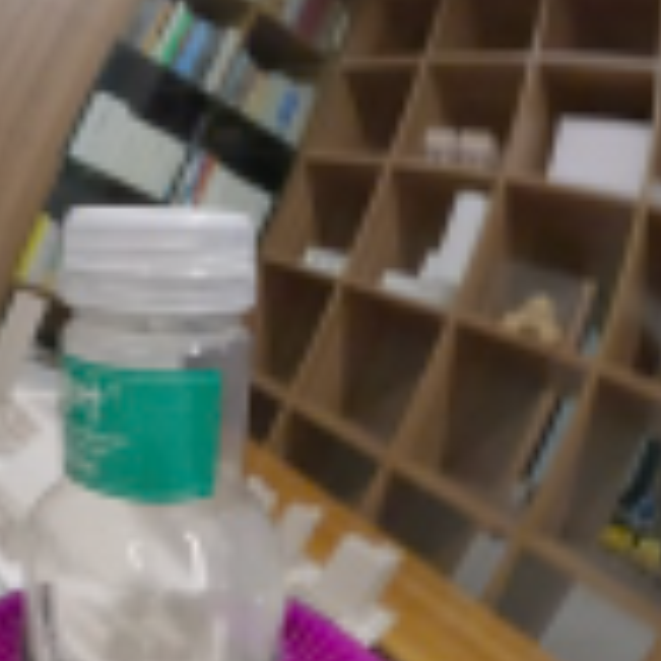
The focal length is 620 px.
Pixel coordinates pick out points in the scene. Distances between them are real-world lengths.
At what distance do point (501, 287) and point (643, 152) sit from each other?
700 millimetres

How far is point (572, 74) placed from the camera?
6.252ft

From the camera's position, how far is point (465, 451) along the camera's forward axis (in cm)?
243.3

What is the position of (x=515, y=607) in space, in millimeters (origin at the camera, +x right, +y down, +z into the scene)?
(701, 919, 1938)

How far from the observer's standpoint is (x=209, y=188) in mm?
2459

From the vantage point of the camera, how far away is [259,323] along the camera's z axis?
2.773 meters

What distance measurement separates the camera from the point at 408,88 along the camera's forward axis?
2.647m

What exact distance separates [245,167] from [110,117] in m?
1.301

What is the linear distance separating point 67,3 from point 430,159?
143.5cm

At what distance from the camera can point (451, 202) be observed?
239.5 centimetres

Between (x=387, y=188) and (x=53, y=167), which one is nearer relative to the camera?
(x=53, y=167)

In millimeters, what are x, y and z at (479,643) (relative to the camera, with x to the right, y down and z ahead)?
(368, 653, 1204)

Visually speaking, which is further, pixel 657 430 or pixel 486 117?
pixel 486 117

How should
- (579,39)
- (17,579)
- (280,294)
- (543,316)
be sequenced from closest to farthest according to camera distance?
(17,579), (543,316), (579,39), (280,294)

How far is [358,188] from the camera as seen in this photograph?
2.781 meters

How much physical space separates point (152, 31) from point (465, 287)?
149.2cm

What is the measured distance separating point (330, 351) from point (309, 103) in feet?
3.811

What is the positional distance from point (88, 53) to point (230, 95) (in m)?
0.648

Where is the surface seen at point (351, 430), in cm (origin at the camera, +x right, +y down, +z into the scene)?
(8.4, 34.6, 219.2)

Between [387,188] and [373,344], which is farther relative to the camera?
[373,344]

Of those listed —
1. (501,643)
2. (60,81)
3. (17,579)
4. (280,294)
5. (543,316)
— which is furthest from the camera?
(280,294)

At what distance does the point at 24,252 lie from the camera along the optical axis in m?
2.005

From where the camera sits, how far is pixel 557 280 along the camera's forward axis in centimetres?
183.2
